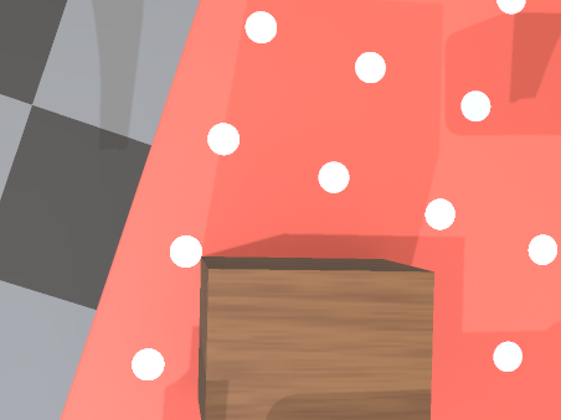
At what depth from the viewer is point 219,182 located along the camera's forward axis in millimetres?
156

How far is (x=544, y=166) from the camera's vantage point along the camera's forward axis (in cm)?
16.8

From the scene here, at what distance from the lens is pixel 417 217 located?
163 millimetres

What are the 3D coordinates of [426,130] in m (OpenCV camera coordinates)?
(0.034, -0.018, 0.164)

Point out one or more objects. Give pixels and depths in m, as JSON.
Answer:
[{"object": "block", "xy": [314, 351], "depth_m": 0.128}]

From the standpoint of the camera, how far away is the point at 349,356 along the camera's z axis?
12.9 cm

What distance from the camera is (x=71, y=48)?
15.0 centimetres

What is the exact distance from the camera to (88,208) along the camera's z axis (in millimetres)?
151

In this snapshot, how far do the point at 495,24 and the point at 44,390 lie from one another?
133mm

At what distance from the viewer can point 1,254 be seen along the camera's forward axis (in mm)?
148

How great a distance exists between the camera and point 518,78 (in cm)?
16.7

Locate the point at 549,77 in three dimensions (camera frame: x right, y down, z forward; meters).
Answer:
(0.063, -0.031, 0.168)
